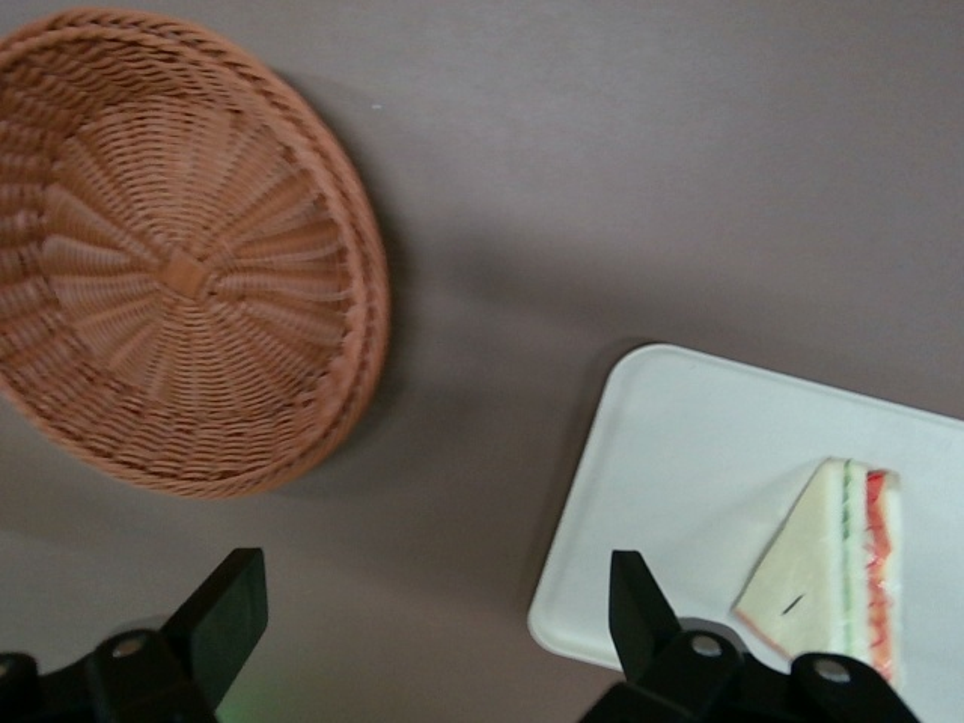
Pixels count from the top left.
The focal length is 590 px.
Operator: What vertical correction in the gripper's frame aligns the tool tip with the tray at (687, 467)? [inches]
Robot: down: 2.2
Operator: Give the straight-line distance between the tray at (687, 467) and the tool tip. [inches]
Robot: 11.3
